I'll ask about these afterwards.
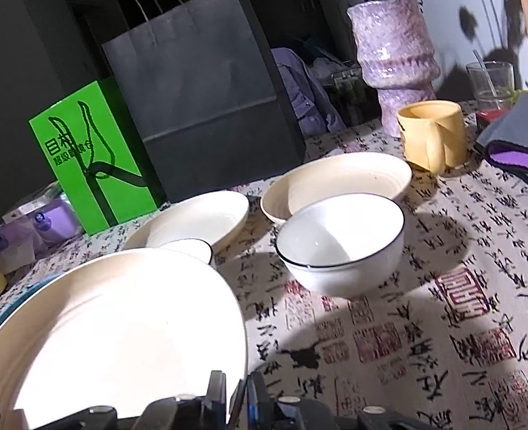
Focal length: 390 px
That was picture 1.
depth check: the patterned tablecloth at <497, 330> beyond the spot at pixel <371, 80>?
nope
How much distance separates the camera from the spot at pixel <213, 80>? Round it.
62 centimetres
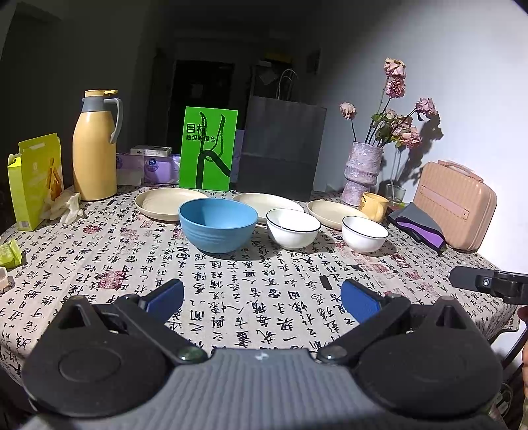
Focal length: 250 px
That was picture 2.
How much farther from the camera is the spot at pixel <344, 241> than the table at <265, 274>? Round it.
17 centimetres
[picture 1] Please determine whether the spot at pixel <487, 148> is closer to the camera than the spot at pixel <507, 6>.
yep
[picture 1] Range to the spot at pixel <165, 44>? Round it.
60 centimetres
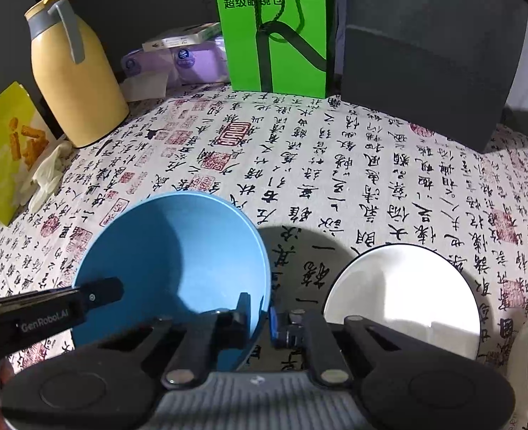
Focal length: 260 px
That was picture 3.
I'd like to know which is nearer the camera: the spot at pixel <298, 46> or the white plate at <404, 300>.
the white plate at <404, 300>
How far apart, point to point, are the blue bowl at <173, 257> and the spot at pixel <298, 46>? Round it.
36 centimetres
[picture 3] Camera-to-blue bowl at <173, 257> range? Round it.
20 centimetres
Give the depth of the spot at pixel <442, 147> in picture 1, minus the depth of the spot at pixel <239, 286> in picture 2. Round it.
7 centimetres
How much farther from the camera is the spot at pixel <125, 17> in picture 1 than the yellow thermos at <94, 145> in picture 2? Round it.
373 centimetres
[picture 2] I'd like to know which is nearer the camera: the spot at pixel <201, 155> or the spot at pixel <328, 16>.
the spot at pixel <201, 155>
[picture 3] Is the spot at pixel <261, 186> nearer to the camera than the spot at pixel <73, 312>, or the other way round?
the spot at pixel <73, 312>
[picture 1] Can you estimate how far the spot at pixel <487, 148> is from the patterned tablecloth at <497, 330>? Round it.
27 centimetres
